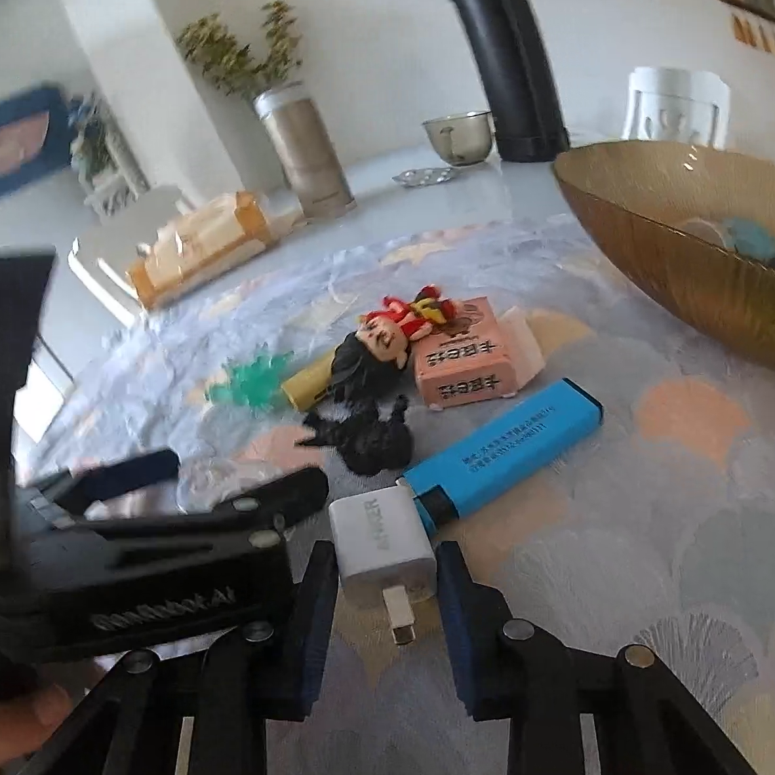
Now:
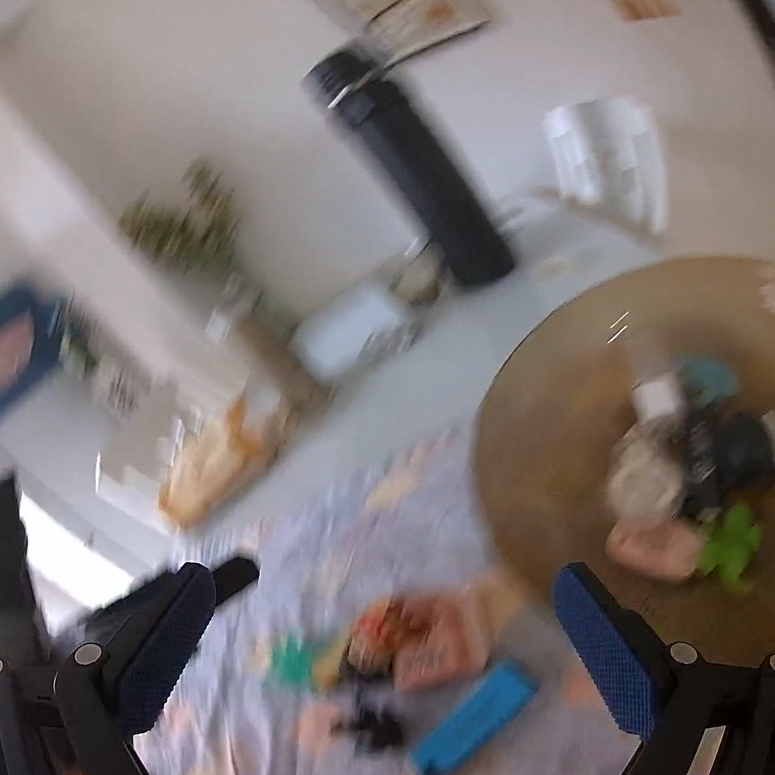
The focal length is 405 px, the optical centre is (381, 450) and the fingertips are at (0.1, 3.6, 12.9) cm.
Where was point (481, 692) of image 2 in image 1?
[526, 408]
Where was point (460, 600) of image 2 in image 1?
[503, 317]
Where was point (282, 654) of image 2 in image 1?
[244, 375]
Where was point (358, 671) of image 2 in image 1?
[367, 350]
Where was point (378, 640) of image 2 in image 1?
[399, 324]
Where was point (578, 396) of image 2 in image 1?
[638, 206]
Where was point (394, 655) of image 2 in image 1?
[415, 346]
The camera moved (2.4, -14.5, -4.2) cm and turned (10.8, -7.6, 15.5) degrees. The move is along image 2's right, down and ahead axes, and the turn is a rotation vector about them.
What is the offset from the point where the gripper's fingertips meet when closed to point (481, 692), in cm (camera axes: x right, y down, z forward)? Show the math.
Same point in image 1: (526, 408)
Lens distortion: too large to triangulate
Depth ≈ 18.7 cm
Right of the camera ≈ 5.5 cm
Down from the camera ≈ 13.2 cm
From the fingertips = (right, down, depth) − fingertips = (5.5, 13.2, 18.7) − (0.1, 3.6, 12.9) = (5.4, 9.6, 5.8) cm
Would closing now pinch that exact spot? no
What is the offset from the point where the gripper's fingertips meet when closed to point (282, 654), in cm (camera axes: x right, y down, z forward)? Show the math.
Same point in image 1: (244, 375)
Lens distortion: too large to triangulate
Depth ≈ 28.7 cm
Right of the camera ≈ -7.9 cm
Down from the camera ≈ 16.3 cm
From the fingertips = (right, down, depth) − fingertips = (-7.9, 16.3, 28.7) − (0.1, 3.6, 12.9) = (-8.0, 12.7, 15.8) cm
Would closing now pinch that exact spot? no
